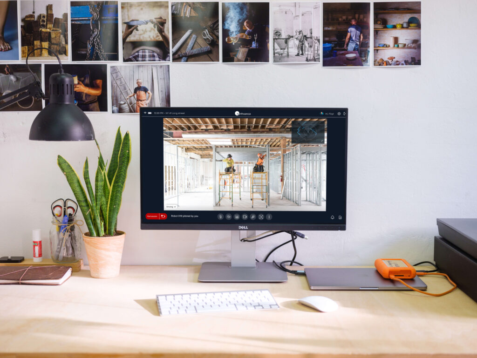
Q: Say the depth of the white keyboard.
1) 2.4 feet
2) 5.5 feet
3) 8.4 feet
4) 3.6 feet
A: 4) 3.6 feet
Q: Width of the computer monitor please.
1) 3.5 feet
2) 2.5 feet
3) 1.8 feet
4) 4.9 feet
A: 3) 1.8 feet
Q: how far the computer monitor at (242, 176) from the silver laptop at (355, 280)
1) 2.5 feet
2) 1.3 feet
A: 2) 1.3 feet
